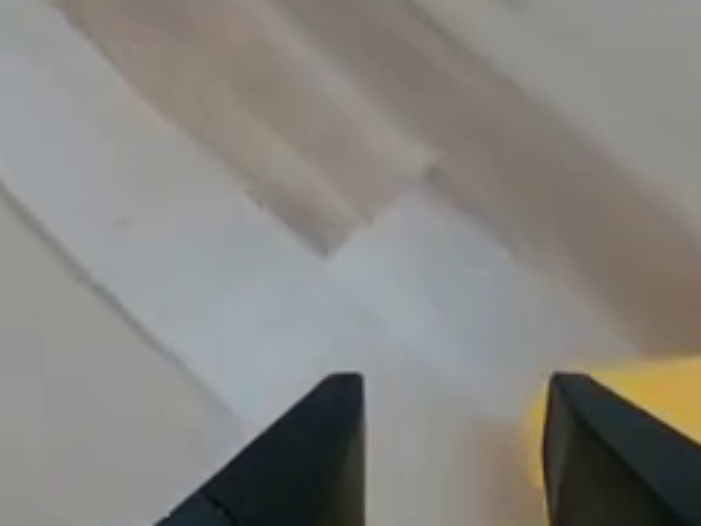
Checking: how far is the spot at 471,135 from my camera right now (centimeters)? approximately 26.2 cm
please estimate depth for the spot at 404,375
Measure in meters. approximately 0.235 m
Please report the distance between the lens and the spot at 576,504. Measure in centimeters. approximately 8.9 cm
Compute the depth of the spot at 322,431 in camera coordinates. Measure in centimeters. approximately 8.7 cm
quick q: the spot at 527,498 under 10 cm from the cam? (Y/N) N
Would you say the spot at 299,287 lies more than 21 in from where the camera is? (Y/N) N
